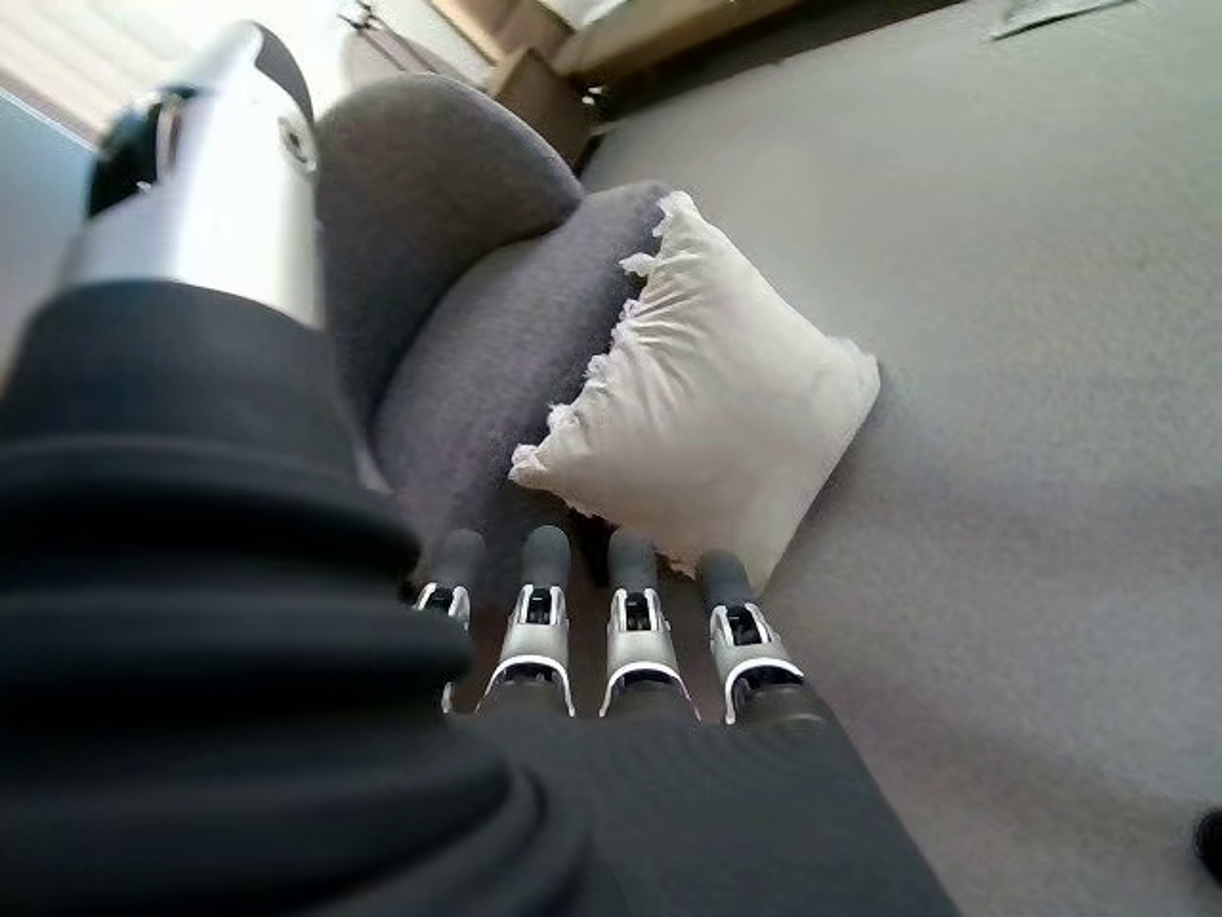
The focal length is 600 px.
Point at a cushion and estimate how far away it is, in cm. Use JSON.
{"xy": [709, 421], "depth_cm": 73.5}
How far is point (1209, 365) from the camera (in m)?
0.656
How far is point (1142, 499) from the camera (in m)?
0.637
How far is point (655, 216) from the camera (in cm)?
86.7
